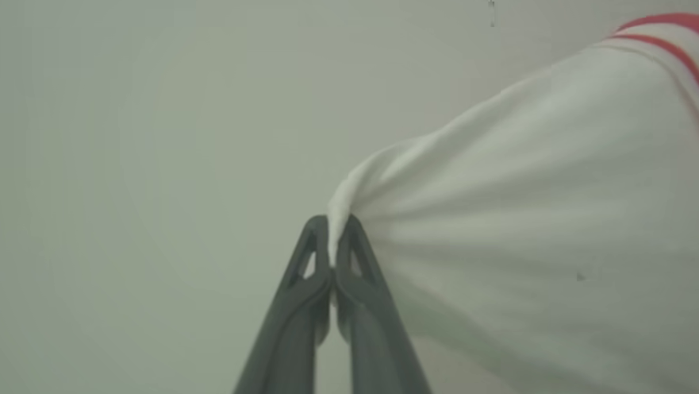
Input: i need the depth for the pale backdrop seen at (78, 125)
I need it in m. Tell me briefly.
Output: From the lens, the pale backdrop seen at (78, 125) is about 0.347 m away.
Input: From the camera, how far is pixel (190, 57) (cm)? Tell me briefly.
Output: Pixel (190, 57) is at a depth of 32.9 cm.
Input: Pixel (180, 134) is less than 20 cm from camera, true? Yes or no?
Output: no
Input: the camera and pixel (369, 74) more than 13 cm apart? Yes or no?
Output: yes
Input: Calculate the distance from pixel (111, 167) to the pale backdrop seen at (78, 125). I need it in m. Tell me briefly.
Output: The pale backdrop seen at (78, 125) lies at a distance from pixel (111, 167) of about 0.049 m.
